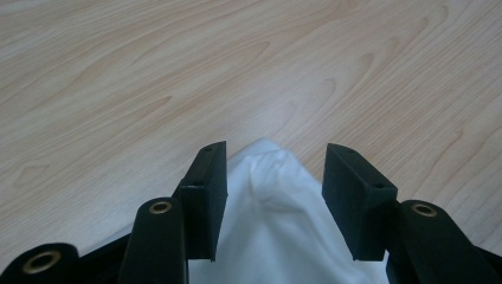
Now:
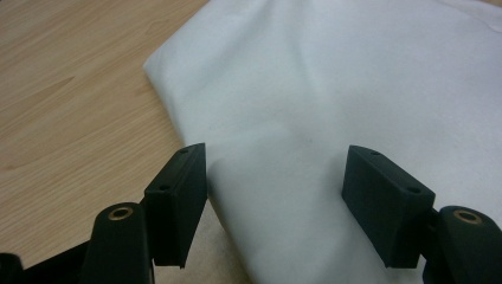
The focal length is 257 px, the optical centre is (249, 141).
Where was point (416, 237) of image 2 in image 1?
on the gripper
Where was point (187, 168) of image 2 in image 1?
on the gripper
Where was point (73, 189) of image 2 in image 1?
out of view
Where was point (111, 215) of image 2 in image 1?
on the gripper
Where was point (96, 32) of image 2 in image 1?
out of view
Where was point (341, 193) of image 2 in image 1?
moved
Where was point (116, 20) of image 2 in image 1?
out of view
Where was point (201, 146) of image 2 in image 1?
on the gripper
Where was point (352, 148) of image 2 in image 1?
on the gripper
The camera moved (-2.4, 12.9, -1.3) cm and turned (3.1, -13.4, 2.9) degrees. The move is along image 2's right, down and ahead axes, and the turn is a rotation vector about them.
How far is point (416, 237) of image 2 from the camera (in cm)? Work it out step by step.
Same point in image 1: it moves with the camera, so can't triangulate
Depth ~ 6.5 cm
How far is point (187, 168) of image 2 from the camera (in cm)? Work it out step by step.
Same point in image 1: it moves with the camera, so can't triangulate
Depth ~ 8.0 cm
